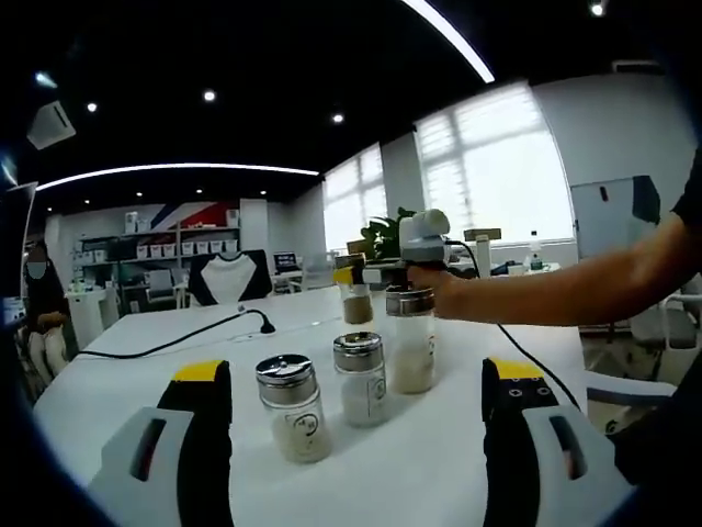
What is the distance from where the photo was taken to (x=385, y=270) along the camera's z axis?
329 millimetres

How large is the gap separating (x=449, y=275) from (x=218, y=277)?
45.13 inches

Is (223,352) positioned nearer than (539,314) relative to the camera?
No

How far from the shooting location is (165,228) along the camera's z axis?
11.859 feet

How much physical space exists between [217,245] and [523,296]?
200.88 inches

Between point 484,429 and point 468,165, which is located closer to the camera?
point 484,429

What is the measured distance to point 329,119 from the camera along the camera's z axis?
292.9 centimetres

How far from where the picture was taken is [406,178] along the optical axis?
2860 mm

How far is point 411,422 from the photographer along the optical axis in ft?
0.589

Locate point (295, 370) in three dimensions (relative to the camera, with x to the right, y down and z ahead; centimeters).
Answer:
(-4.2, 7.3, 14.0)

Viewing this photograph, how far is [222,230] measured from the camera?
170.84 inches

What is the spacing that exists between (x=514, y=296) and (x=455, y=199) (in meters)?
2.447

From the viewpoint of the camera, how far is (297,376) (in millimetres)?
135

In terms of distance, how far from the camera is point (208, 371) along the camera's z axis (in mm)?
82

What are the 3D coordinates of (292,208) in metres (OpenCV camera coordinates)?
(-1.664, -1.356, 5.550)

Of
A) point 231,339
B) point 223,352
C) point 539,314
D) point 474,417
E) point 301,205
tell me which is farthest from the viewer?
point 301,205

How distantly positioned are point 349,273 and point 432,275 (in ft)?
0.419
